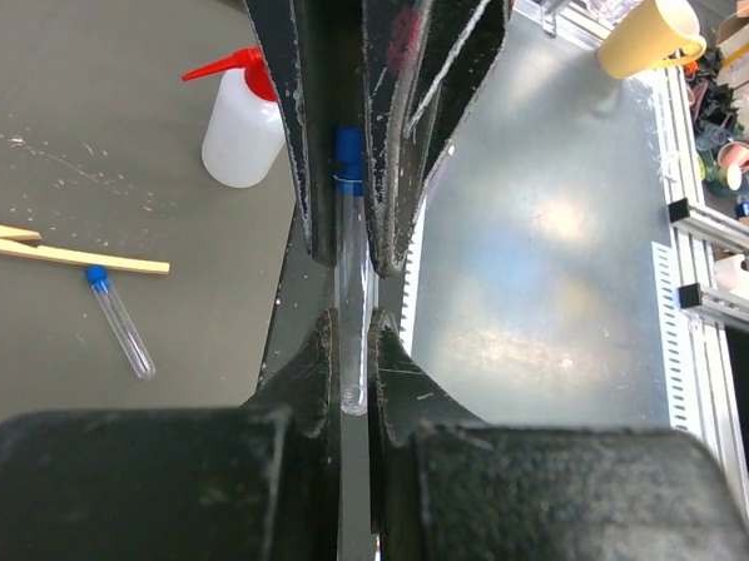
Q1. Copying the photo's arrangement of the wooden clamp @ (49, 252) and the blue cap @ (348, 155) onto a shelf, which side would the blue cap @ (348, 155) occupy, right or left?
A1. Right.

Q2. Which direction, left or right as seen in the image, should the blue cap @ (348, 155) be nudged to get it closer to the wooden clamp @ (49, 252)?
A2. Left.

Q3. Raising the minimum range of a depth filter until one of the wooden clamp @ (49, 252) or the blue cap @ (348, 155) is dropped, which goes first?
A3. The blue cap.

